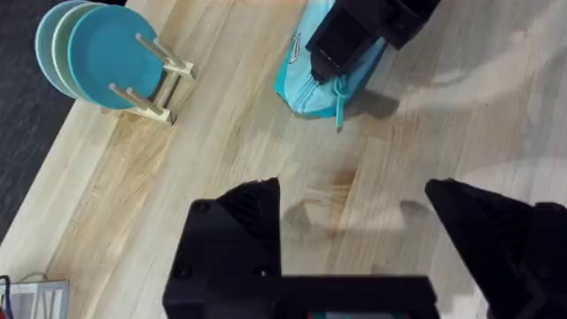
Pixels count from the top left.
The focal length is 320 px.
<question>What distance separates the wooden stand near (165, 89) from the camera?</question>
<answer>The camera is 16.7 in from the wooden stand near (165, 89).</answer>
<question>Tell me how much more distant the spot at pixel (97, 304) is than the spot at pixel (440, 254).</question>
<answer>That's about 2.7 in.</answer>
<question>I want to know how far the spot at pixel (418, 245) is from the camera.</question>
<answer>It's roughly 12.1 in from the lens.</answer>
